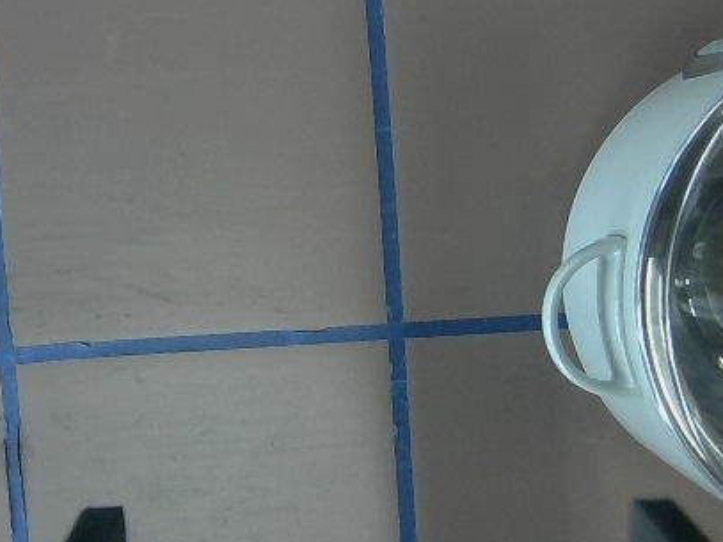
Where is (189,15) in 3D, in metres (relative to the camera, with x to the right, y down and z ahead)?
(-0.102, -0.152, 0.476)

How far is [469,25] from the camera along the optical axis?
0.48 m

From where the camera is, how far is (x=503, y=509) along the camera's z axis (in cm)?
51.0

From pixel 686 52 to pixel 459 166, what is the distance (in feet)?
0.48

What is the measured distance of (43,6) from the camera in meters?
0.47

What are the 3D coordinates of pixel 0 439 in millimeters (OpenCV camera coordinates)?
(-222, 104, 501)

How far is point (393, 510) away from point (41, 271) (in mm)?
259

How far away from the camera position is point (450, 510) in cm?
51.0

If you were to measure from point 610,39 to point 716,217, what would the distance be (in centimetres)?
11.9

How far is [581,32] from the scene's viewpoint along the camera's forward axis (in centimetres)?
48.2

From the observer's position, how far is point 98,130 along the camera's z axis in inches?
19.00

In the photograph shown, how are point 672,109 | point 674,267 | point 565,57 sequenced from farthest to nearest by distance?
point 565,57 → point 672,109 → point 674,267

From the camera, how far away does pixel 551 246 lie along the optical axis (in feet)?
1.62

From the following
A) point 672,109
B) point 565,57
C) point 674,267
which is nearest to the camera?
point 674,267

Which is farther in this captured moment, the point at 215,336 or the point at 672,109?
the point at 215,336

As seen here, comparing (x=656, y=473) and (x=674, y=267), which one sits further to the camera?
(x=656, y=473)

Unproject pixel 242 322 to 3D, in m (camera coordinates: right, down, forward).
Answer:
(-0.072, 0.031, 0.496)

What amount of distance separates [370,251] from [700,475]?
0.21 metres

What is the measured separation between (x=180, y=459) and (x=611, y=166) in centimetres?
30.2

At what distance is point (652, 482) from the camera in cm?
51.0

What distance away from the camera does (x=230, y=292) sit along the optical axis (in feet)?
1.62

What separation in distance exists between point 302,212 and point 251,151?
0.05 meters

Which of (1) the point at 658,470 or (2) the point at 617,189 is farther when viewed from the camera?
(1) the point at 658,470
